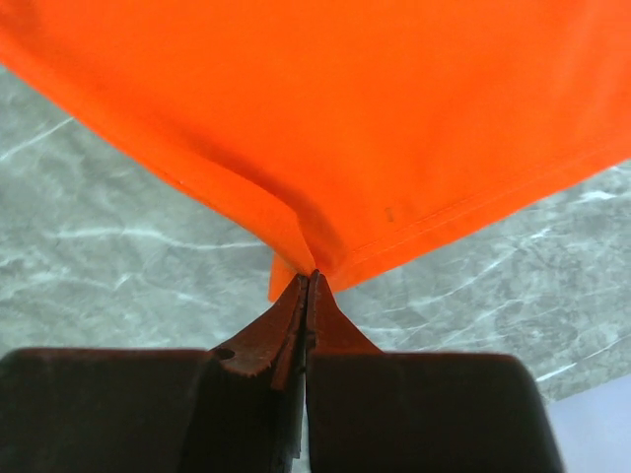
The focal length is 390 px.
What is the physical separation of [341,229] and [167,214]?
0.077 metres

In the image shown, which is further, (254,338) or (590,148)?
(590,148)

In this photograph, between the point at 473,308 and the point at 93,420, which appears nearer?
the point at 93,420

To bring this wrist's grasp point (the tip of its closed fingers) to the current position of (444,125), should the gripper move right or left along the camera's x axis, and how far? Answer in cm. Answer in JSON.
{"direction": "right", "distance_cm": 5.6}

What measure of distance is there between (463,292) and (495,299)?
0.023 metres

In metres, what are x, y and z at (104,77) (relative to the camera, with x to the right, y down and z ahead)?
(-0.077, -0.055, 0.135)

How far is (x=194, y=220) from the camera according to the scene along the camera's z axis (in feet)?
0.562

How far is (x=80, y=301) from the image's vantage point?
0.602 ft

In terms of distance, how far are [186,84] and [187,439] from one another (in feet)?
0.446

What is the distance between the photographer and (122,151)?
0.151 meters

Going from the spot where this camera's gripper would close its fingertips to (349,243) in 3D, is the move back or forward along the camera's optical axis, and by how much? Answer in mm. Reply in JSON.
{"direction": "forward", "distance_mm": 35}

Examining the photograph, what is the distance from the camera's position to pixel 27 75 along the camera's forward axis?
13.2 cm

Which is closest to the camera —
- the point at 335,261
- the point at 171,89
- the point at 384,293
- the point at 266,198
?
the point at 171,89

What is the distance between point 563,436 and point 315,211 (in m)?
0.286

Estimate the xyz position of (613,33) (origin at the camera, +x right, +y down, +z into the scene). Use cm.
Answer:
(11.6, -8.0, 15.3)

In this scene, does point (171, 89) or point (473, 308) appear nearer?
point (171, 89)

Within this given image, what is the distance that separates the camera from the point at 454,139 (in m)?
0.166

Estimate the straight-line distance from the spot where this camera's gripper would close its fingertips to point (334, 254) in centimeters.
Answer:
3.7

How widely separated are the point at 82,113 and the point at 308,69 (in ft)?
0.278

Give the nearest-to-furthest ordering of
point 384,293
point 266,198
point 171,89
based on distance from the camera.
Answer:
point 171,89 < point 266,198 < point 384,293

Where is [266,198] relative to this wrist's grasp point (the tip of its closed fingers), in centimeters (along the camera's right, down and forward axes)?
(-1.9, -3.4, 1.5)

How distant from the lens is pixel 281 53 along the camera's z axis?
14.0 centimetres

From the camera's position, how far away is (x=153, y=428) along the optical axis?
0.098ft

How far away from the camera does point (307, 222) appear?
174 mm

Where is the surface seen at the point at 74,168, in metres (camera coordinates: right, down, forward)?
(-0.098, -0.026, 0.152)

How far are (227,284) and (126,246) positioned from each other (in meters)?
0.049

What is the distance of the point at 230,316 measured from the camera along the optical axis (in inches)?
7.97
